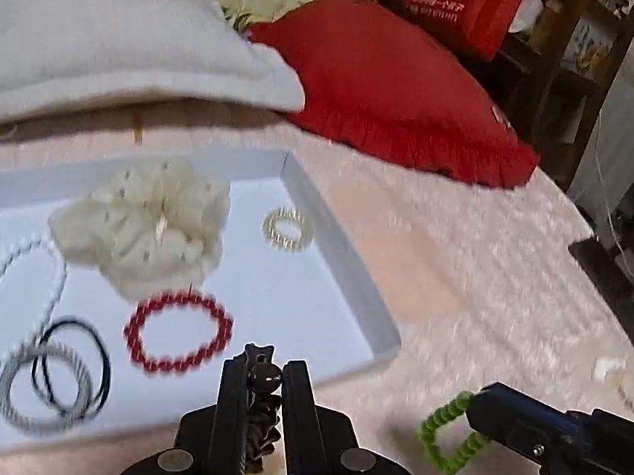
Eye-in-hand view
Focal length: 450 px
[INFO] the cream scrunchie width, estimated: 12 cm
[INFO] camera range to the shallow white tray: 32 cm
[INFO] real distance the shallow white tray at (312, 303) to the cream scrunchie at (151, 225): 13 cm
